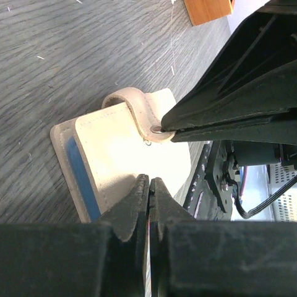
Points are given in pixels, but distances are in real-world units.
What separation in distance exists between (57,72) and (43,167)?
1.85 inches

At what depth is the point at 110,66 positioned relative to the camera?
167 millimetres

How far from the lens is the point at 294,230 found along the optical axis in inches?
1.32

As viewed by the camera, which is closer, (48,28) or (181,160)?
(48,28)

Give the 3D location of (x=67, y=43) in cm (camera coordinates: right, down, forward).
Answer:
(-4.2, -5.4, 13.7)

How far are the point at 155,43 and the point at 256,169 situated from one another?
16.09 inches

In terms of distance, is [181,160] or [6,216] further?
[181,160]

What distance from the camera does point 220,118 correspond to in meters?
0.126

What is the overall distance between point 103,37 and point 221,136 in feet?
0.311

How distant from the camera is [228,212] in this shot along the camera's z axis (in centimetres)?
33.3

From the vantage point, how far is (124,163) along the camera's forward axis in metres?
0.138

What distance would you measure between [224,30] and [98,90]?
0.423 m

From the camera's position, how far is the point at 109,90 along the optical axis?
0.537 ft

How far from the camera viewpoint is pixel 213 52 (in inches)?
15.50

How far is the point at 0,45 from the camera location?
0.346ft

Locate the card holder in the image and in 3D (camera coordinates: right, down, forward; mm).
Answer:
[128,148], at (-11, 0, 142)

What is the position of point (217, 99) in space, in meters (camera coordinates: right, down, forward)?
(0.034, -0.024, 0.131)

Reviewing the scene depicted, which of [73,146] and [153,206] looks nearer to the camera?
[153,206]
